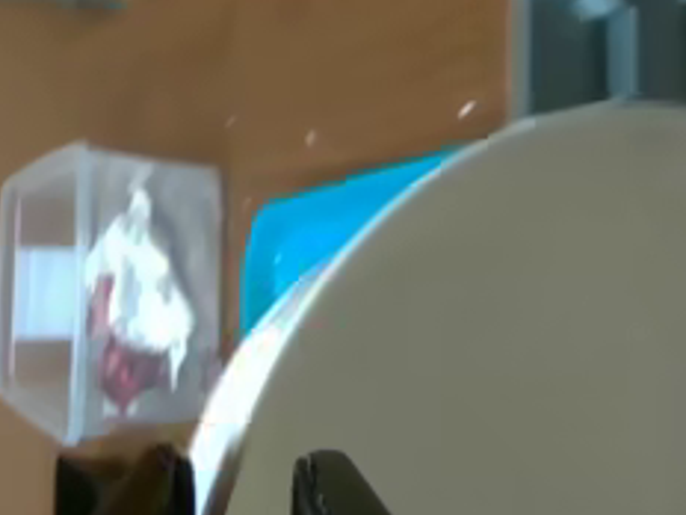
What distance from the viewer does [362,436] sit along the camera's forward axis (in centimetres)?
13.3

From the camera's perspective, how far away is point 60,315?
2.803ft

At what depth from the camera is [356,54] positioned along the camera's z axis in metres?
0.470

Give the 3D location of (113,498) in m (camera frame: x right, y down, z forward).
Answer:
(-0.019, 0.020, 0.081)

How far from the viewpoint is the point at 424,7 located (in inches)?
16.46

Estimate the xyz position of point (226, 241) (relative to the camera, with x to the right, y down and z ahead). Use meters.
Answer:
(-0.075, -0.011, 0.608)

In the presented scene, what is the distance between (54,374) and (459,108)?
0.572 m

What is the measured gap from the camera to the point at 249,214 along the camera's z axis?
1.891ft

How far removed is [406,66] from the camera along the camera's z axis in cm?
43.0

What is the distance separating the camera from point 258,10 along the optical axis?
573mm

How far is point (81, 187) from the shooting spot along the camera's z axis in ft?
1.891

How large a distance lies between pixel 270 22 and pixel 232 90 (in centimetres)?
6.8

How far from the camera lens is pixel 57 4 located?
3.319 feet

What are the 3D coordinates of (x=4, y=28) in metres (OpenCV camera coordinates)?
(-0.377, -0.254, 1.018)
